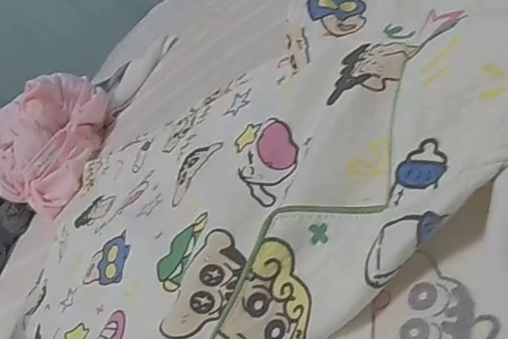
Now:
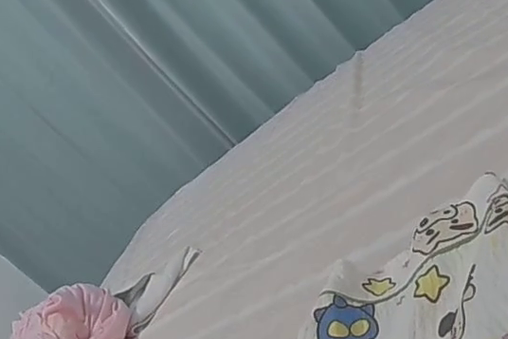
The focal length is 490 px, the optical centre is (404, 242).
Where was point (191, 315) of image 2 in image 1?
[173, 79]
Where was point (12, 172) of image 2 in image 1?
out of view
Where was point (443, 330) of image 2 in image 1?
out of view
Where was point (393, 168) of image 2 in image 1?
out of view
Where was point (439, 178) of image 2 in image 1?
out of view
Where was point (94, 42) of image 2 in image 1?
out of view
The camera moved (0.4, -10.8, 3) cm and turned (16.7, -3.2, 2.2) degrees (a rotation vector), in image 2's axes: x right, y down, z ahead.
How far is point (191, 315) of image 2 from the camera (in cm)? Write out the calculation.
Match in image 1: (173, 79)
Lens distortion: too large to triangulate
Depth by eye ≈ 56.5 cm
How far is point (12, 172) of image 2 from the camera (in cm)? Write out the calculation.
Match in image 1: out of view, so can't triangulate
Depth by eye ≈ 181.2 cm
